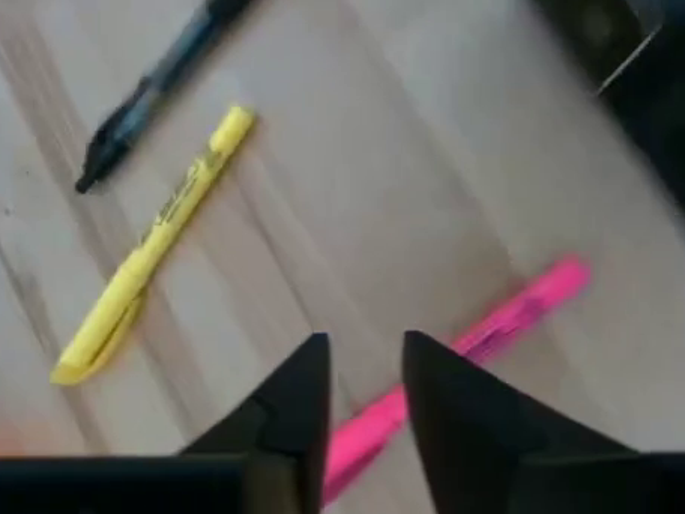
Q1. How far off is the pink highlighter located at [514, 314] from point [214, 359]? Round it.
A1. 11 cm.

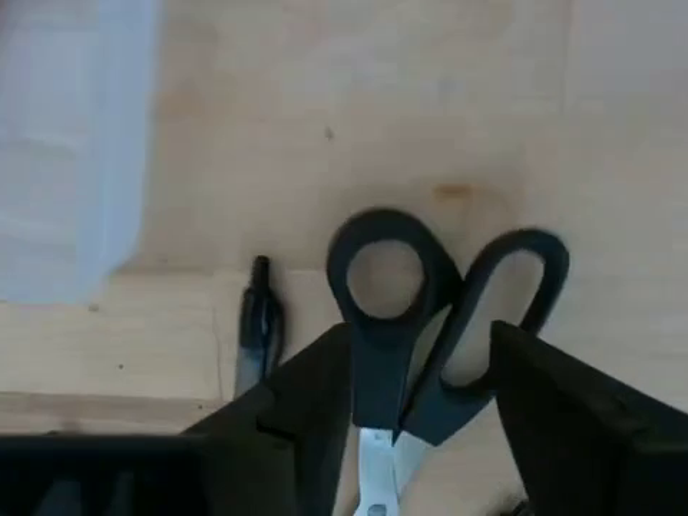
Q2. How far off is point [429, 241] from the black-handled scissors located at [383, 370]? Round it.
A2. 4 cm.

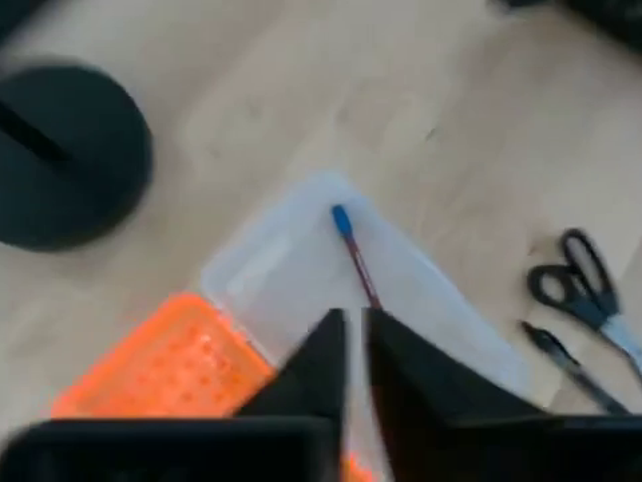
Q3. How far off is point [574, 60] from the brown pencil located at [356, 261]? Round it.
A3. 29 cm.

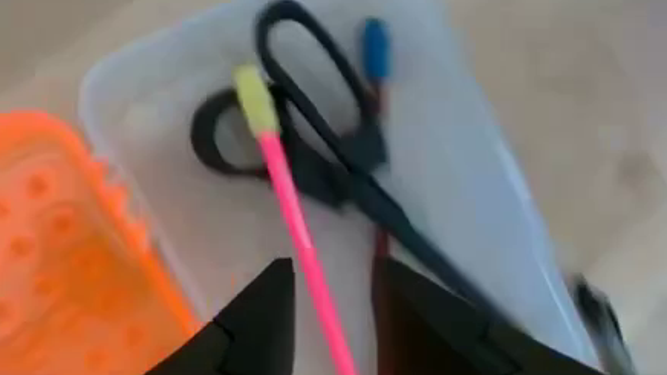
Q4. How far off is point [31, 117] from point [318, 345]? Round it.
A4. 15 cm.

